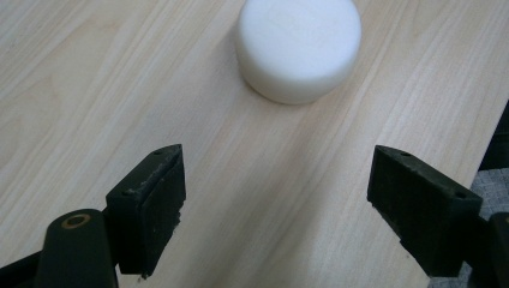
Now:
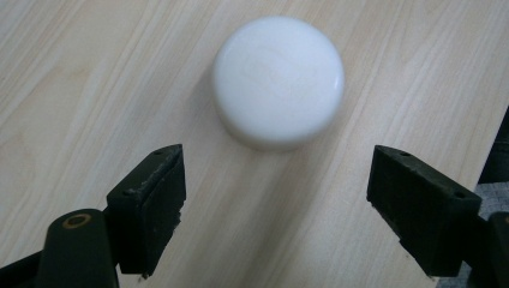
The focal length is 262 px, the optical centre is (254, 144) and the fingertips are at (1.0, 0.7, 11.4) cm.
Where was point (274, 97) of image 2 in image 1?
[295, 41]
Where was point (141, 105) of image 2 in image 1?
[165, 57]
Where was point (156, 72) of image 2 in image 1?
[182, 29]
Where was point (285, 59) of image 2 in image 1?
[307, 8]
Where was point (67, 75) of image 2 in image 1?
[99, 26]
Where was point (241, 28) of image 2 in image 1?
out of view
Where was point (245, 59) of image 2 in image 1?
[270, 7]
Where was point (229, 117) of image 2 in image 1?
[251, 57]
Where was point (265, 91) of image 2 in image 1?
[288, 35]
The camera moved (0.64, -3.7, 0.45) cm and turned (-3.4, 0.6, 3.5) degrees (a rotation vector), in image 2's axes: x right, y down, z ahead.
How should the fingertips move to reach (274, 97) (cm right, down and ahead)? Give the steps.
In image 1: (295, 41)
Lens distortion: small
Without the rotation = (295, 41) rotated by (3.4, -0.6, -3.5) degrees = (286, 20)
Shift in y = 20 - 97 = -77 px
Pixels from centre = 20 - 144 = -124 px
Depth = (focal length * move down - pixels from centre * move ahead) / shift = (262 * (-3.7) - (-124) * 0.45) / (-77) = (-969.4 - (-55.8)) / (-77) = -913.6 / (-77) = 11.9 cm
Right of the camera = (x - centre x) * depth / focal length = (274 - 254) * 11.9 / 262 = 0.9 cm
Down from the camera = (y - centre y) * depth / focal length = (97 - 144) * 11.9 / 262 = -2.1 cm
From the fingertips = (right, down, depth) - fingertips = (0.9, -2.1, 11.9) - (1.0, 0.7, 11.4) = (-0.1, -2.8, 0.5) cm
Between the fingers? no
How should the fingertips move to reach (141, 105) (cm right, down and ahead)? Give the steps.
In image 1: (165, 57)
Lens distortion: small
Without the rotation = (165, 57) rotated by (3.4, -0.6, -3.5) degrees = (154, 45)
Shift in y = 45 - 105 = -60 px
Pixels from centre = 45 - 144 = -99 px
Depth = (focal length * move down - pixels from centre * move ahead) / shift = (262 * (-3.7) - (-99) * 0.45) / (-60) = (-969.4 - (-44.55)) / (-60) = -924.85 / (-60) = 15.4 cm
Right of the camera = (x - centre x) * depth / focal length = (141 - 254) * 15.4 / 262 = -6.6 cm
Down from the camera = (y - centre y) * depth / focal length = (105 - 144) * 15.4 / 262 = -2.3 cm
From the fingertips = (right, down, depth) - fingertips = (-6.6, -2.3, 15.4) - (1.0, 0.7, 11.4) = (-7.6, -3.0, 4.0) cm
Between the fingers? no
